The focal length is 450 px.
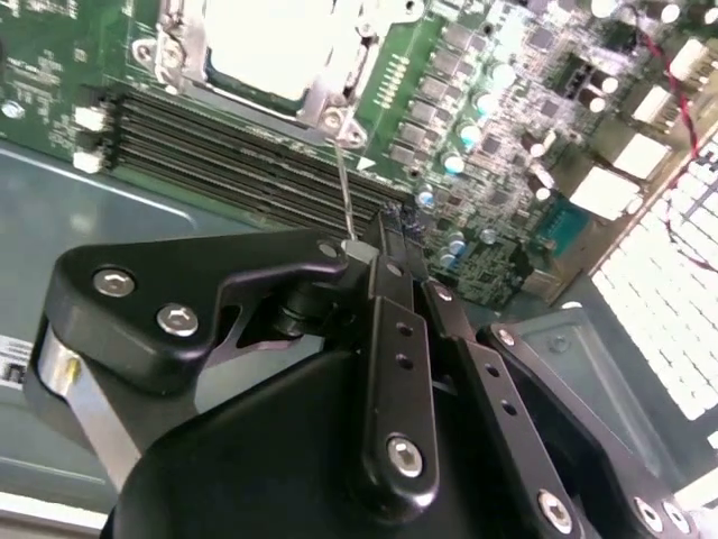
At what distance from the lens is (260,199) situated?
21.7 centimetres

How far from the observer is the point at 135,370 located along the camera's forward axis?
0.223 feet

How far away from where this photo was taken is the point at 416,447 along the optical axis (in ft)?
0.213

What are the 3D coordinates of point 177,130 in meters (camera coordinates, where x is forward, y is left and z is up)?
(0.197, 0.080, 0.061)

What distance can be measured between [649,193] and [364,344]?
154mm

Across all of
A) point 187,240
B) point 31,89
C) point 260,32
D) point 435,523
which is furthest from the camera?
point 31,89

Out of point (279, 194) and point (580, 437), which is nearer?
point (580, 437)

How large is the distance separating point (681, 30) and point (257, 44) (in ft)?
0.531

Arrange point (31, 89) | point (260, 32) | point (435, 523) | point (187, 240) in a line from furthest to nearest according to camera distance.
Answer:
point (31, 89) → point (260, 32) → point (187, 240) → point (435, 523)

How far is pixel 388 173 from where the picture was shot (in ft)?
0.688

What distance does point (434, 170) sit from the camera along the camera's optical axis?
20.8 centimetres

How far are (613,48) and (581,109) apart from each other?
25 mm

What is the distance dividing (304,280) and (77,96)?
14.2 centimetres

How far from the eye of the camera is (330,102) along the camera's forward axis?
187mm

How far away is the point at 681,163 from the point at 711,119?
0.056 feet

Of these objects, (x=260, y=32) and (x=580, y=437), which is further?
(x=260, y=32)

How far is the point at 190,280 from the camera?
81mm

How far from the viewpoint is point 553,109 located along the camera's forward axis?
7.50 inches

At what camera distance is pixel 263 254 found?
3.85 inches

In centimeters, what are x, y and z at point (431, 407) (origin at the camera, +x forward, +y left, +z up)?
(7.4, -1.2, -2.3)

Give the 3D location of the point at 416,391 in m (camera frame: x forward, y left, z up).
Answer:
(0.076, -0.010, -0.021)

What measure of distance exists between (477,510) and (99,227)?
0.602ft

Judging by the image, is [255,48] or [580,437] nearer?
[580,437]
